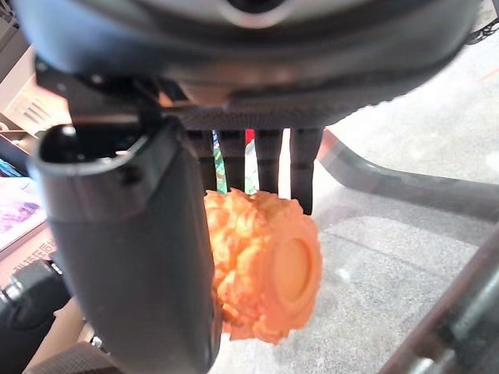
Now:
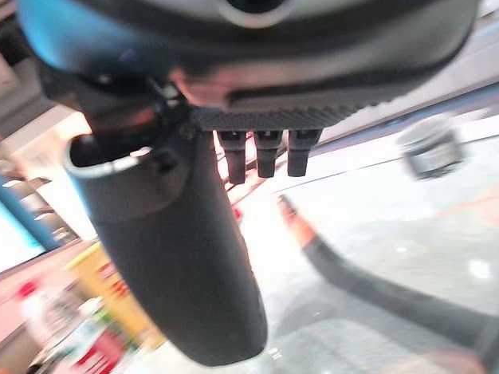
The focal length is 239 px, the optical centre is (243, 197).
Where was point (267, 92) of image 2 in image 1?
on the gripper
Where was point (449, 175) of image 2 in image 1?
[477, 47]
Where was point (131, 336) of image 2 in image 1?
hidden
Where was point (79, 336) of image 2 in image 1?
hidden
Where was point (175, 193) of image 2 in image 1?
on the gripper
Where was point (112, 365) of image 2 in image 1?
hidden
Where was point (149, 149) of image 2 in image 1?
moved
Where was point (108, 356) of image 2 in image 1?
hidden
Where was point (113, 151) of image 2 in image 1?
on the gripper
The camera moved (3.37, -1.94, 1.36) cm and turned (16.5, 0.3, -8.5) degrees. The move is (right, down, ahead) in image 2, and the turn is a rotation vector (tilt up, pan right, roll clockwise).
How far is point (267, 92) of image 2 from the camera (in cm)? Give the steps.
Same point in image 1: it moves with the camera, so can't triangulate
Depth by eye ≈ 4.9 cm
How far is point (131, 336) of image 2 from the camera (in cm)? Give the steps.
Same point in image 1: hidden, so can't triangulate
Depth by eye ≈ 38.0 cm
